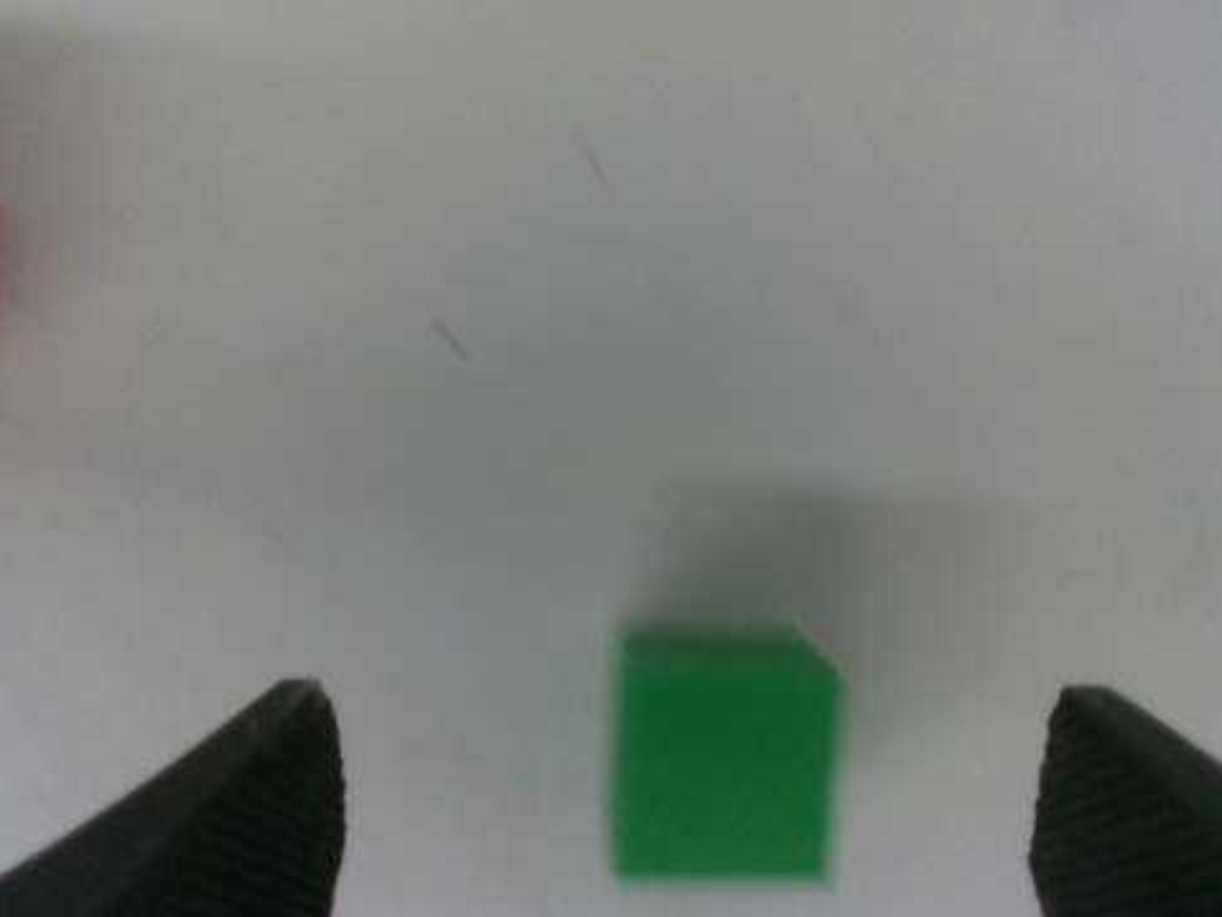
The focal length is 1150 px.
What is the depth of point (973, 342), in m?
0.300
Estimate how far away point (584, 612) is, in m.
0.294
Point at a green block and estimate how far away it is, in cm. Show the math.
Position in the image: (726, 696)
Edges: (618, 753), (834, 758)
Span in pixels = √((834 − 618)² + (758 − 753)²) = 216 px
Physical span ≈ 4.6 cm
Depth = focal length × physical span / span in pixels = 1150 × 4.6 / 216 = 24.5 cm
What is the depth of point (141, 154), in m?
0.283
